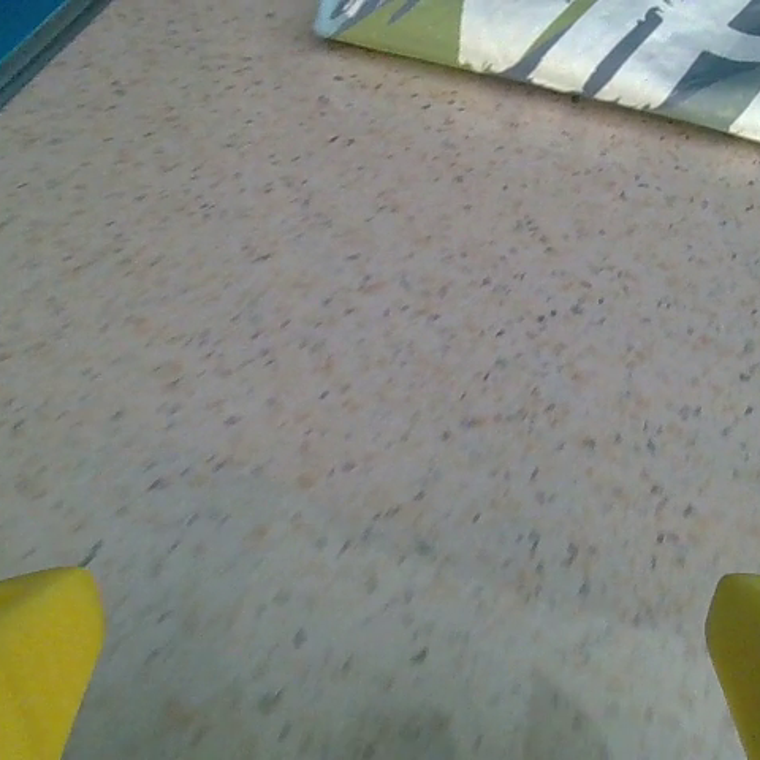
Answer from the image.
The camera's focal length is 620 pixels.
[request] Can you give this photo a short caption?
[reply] Gripper over a bare speckled surface
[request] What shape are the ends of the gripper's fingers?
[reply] The finger ends are rounded and taper towards the tip.
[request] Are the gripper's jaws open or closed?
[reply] The jaws are open, with a wide gap between them.
[request] how far is the spot seen at (634, 56) away from the gripper tips
[centimeters] Digits only.
[reply] 23.1
